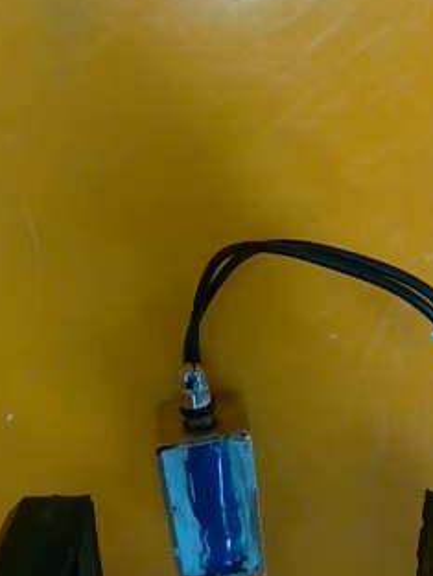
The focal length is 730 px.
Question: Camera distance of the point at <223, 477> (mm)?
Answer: 125 mm.

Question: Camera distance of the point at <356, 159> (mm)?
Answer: 122 mm.

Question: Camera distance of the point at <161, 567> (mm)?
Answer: 148 mm.

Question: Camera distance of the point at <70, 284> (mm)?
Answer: 128 mm.

